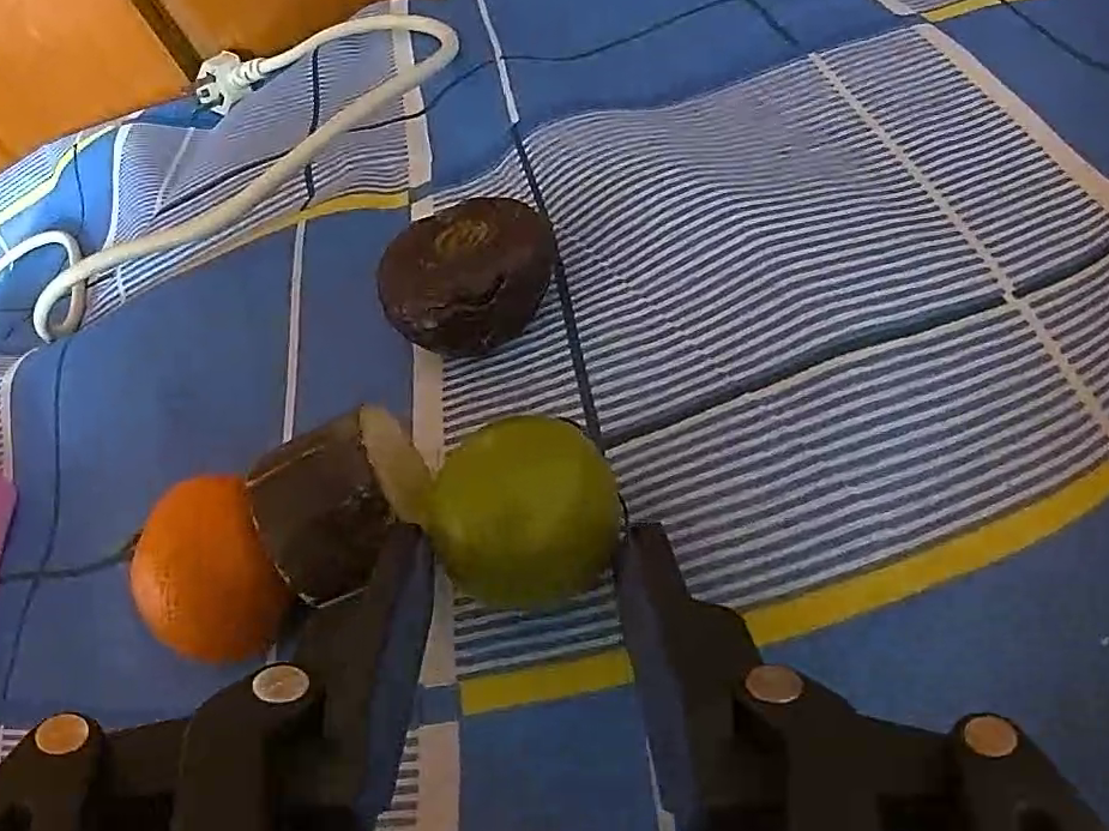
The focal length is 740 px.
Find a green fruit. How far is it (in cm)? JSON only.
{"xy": [524, 503], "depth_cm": 10.9}
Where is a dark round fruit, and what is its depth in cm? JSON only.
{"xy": [464, 275], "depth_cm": 16.6}
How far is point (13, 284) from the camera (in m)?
0.32
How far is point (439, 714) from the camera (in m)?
0.12
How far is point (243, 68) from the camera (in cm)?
33.3
